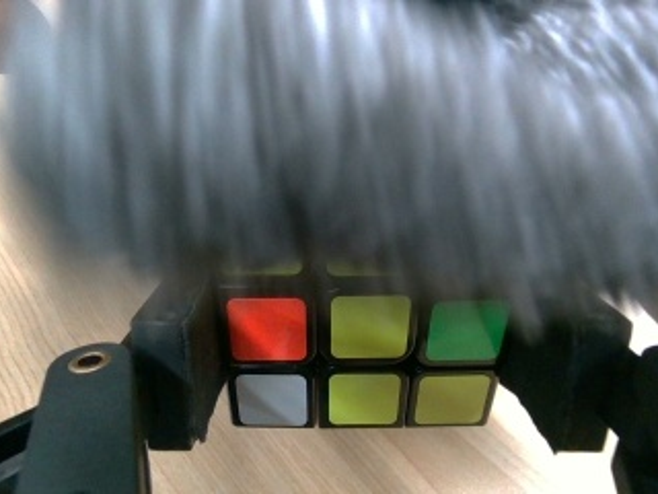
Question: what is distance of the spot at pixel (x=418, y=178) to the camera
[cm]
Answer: 6.1

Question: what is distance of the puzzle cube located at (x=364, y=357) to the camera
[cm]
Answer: 8.8

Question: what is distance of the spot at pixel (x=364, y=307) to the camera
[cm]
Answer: 8.3

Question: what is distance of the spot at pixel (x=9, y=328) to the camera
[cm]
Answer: 16.2

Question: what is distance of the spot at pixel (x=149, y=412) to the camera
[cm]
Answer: 7.0

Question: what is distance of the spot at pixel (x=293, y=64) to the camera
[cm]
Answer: 5.5

